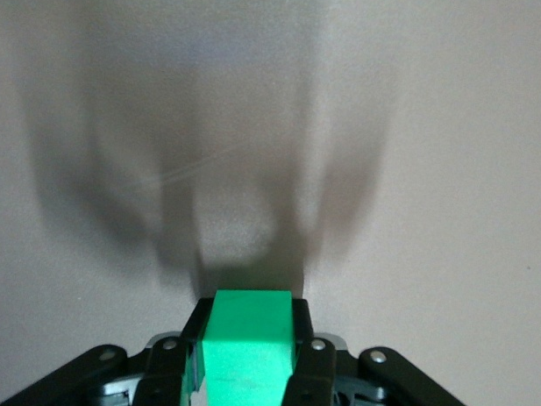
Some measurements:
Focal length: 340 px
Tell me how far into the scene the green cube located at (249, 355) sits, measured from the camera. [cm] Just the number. 12.1
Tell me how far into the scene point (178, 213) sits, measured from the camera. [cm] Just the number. 14.9
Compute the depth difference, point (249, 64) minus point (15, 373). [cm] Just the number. -4.0
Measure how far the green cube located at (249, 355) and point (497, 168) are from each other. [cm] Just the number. 13.2
